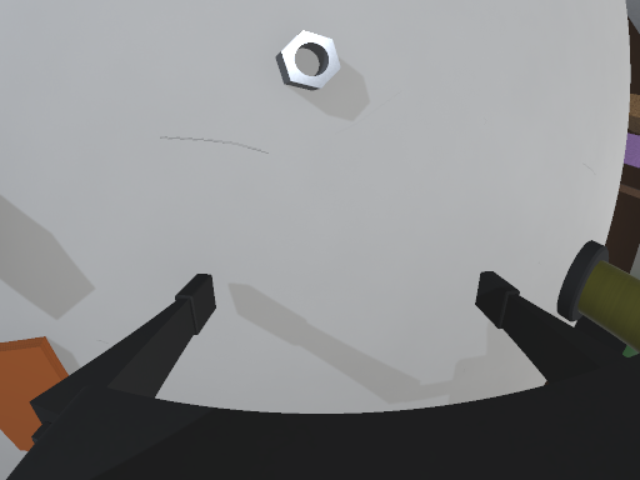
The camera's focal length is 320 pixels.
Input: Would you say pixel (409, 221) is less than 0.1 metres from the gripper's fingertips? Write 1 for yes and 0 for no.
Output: 1
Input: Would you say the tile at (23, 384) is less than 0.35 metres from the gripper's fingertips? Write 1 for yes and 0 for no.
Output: 1
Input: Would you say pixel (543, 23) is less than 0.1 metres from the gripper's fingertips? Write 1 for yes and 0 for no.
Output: 0
